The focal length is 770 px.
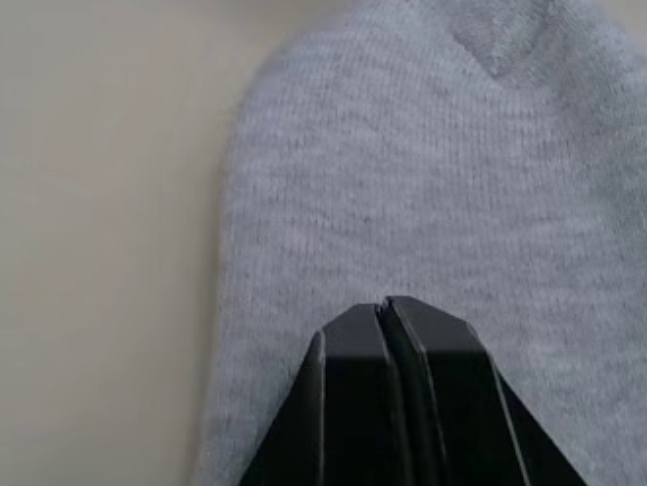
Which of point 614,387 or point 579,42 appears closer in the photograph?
point 614,387

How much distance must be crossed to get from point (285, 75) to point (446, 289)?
44 millimetres

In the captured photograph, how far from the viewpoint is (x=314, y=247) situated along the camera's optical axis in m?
0.11

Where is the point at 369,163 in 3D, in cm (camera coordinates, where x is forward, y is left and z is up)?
(11.7, -0.7, 1.2)

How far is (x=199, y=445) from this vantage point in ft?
0.31

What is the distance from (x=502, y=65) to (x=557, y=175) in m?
0.03

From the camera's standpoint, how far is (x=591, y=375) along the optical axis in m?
0.10

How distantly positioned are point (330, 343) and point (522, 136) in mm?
63

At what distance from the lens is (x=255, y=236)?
0.11 metres

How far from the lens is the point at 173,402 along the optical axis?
97 mm

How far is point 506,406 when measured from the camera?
70mm

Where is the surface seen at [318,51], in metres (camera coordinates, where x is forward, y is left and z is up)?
(0.128, 0.001, 0.031)

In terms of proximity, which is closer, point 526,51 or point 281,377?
point 281,377

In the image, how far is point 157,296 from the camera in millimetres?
106

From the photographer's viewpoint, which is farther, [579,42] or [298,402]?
[579,42]

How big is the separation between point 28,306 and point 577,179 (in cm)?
8.4

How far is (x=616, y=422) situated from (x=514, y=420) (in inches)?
1.13

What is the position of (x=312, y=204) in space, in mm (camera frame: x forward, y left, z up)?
(110, 2, 5)

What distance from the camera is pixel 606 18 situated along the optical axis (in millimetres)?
135

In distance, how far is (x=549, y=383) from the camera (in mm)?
95

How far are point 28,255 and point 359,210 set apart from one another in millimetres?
49
